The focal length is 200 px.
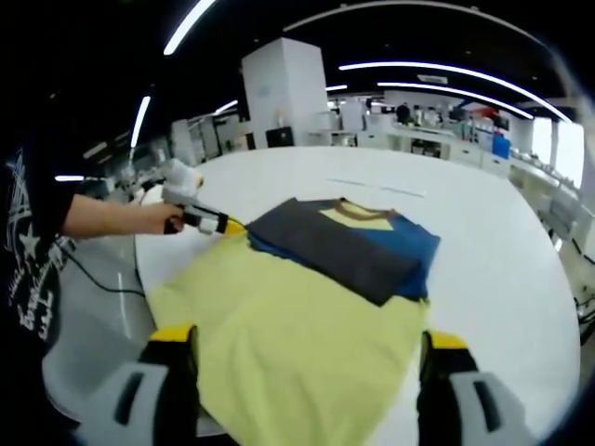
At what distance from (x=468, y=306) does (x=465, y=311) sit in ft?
0.038

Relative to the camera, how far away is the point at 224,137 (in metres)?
4.937

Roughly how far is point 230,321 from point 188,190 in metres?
0.228

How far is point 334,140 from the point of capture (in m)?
2.742

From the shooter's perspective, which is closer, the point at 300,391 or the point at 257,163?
the point at 300,391

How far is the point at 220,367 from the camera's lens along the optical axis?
0.530 feet

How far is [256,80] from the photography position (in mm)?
2274

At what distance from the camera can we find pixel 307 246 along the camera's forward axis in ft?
1.024

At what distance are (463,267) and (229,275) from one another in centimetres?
36.5

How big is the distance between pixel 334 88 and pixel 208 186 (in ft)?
20.742

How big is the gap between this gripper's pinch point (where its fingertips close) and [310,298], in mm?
106

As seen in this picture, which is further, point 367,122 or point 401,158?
point 367,122

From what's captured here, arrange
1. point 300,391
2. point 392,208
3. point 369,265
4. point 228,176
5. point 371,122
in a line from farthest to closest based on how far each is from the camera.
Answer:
point 371,122, point 228,176, point 392,208, point 369,265, point 300,391

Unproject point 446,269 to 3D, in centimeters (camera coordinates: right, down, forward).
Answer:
(20.6, 4.3, 23.2)

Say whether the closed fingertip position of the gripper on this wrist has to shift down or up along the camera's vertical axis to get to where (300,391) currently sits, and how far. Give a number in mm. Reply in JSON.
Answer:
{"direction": "down", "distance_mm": 82}

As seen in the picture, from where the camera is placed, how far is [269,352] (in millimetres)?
177

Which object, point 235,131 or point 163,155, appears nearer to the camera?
point 163,155

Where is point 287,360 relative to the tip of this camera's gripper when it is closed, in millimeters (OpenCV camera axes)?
(-30, 65, 40)

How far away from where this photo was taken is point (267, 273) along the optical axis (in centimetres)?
27.9

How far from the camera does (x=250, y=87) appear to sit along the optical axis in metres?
2.396

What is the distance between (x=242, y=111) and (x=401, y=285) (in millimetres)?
3643

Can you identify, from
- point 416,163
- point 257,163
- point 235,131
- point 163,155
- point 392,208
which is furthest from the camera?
point 235,131

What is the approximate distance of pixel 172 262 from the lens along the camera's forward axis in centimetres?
33.4

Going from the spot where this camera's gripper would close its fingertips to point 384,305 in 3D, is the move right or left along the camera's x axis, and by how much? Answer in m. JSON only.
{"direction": "right", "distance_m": 0.079}

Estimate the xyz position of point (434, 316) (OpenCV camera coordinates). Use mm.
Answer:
(148, 88, 179)

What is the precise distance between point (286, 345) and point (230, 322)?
79 mm

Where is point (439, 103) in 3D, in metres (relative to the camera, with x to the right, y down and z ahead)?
(4.110, -4.247, 3.879)
